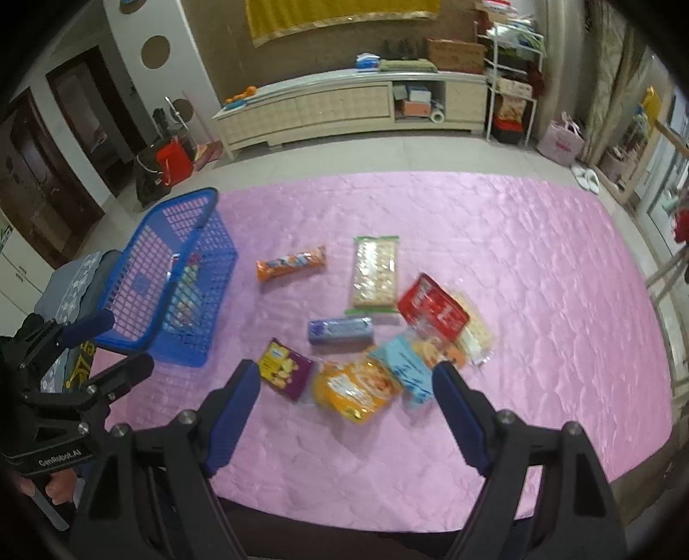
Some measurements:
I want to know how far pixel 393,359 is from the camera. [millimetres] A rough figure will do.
259
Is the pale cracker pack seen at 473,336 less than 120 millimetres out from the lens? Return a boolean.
false
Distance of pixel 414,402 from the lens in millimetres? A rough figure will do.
264
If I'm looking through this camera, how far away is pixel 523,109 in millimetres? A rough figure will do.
1026
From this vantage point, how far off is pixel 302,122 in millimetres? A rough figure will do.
1362
